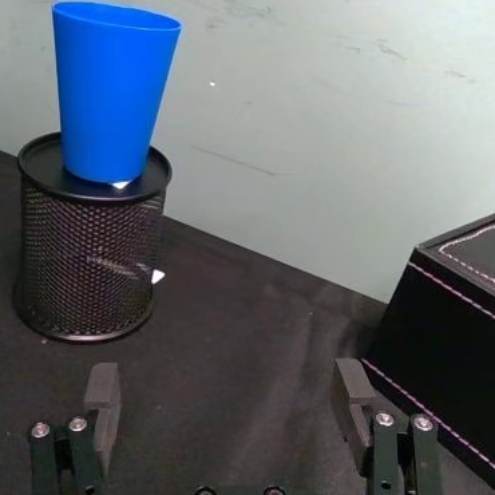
Query: How far does the blue cup lie from the point of view of this shot?
Result: 23.3 cm
Query: What is the true length of the blue cup, not its size in pixels?
Result: 9.3 cm
Query: how wide would u say the blue cup is
Result: 5.0 cm
